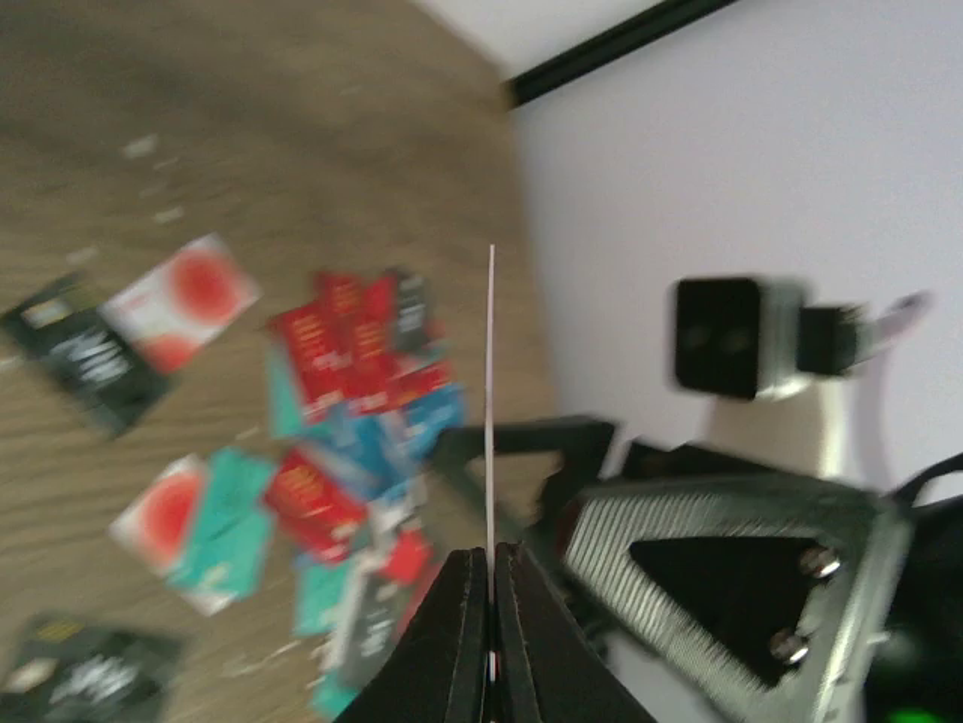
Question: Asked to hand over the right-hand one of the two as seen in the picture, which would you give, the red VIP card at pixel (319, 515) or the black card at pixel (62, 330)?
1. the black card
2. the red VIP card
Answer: 2

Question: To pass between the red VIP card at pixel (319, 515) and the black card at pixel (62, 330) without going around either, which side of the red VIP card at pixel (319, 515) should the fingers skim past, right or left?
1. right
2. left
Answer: 2

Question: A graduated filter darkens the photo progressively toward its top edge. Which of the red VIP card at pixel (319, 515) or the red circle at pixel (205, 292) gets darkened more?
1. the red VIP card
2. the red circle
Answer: 2

